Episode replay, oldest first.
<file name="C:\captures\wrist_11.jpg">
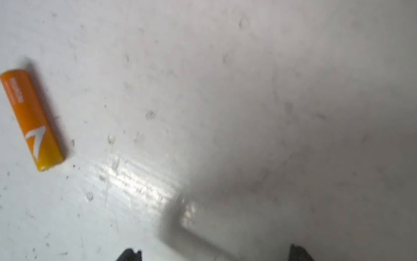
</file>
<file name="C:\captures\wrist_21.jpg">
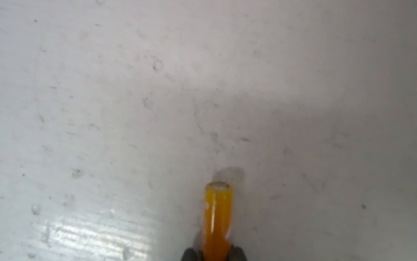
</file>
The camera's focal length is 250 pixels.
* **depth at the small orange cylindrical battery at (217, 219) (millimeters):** 89
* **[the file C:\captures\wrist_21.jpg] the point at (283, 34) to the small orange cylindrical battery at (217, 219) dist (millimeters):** 67
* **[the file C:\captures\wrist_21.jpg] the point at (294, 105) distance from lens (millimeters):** 92
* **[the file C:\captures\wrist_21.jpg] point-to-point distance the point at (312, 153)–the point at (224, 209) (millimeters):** 39
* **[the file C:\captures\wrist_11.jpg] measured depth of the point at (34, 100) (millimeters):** 109
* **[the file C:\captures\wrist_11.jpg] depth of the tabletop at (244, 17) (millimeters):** 87
